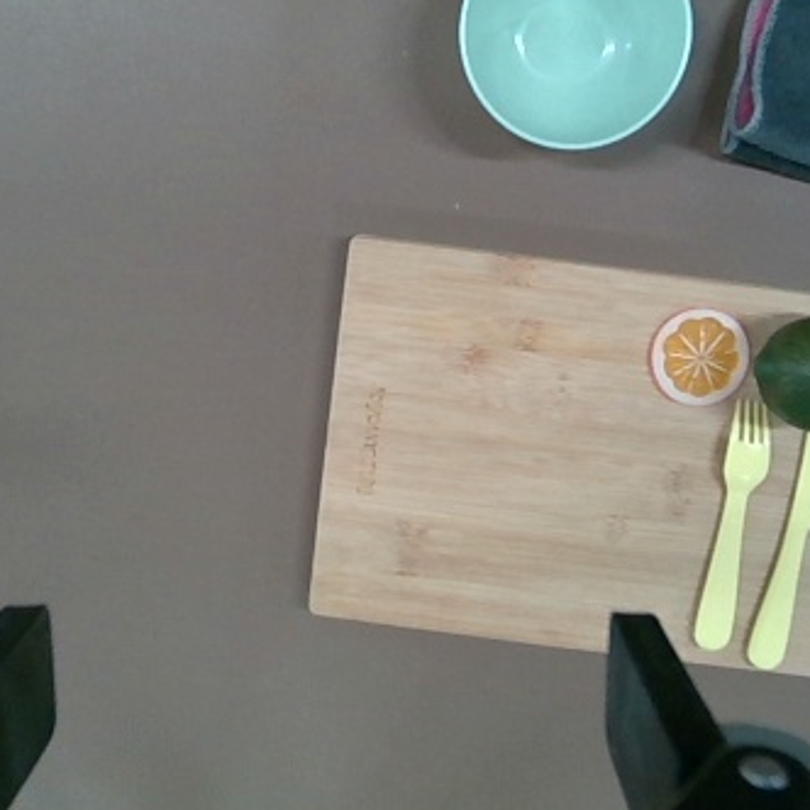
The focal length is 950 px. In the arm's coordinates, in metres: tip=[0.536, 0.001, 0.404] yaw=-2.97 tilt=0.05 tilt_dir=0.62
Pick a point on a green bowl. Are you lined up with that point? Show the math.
Green bowl: at (577, 18)
Going straight down, the gripper lands at: (405, 302)
Error right in the picture: about 0.098 m
Error up in the picture: about 0.159 m
Picture right, in the arm's axes = (cos(yaw), sin(yaw)) = (cos(-2.97), sin(-2.97)) = (-0.985, -0.171)
Picture up, in the arm's axes = (-sin(yaw), cos(yaw)) = (0.171, -0.985)
Move = error right * picture right + error up * picture up = 0.098 * (-0.985, -0.171) + 0.159 * (0.171, -0.985) = (-0.069, -0.173) m
Goal = tip + move = (0.536, 0.001) + (-0.069, -0.173) = (0.467, -0.172) m
Distance to move = sqrt((-0.069)^2 + (-0.173)^2) = 0.186 m
Lined up (within 0.02 m)? 0.186 >= 0.02, so no
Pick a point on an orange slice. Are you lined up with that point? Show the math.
Orange slice: at (701, 347)
Going straight down, the gripper lands at: (405, 302)
Error right in the picture: about 0.172 m
Error up in the picture: about -0.028 m
Picture right, in the arm's axes = (cos(yaw), sin(yaw)) = (cos(-2.97), sin(-2.97)) = (-0.985, -0.171)
Picture up, in the arm's axes = (-sin(yaw), cos(yaw)) = (0.171, -0.985)
Move = error right * picture right + error up * picture up = 0.172 * (-0.985, -0.171) + (-0.028) * (0.171, -0.985) = (-0.174, -0.002) m
Goal = tip + move = (0.536, 0.001) + (-0.174, -0.002) = (0.362, -0.001) m
Distance to move = sqrt((-0.174)^2 + (-0.002)^2) = 0.174 m
Lined up (within 0.02 m)? 0.174 >= 0.02, so no
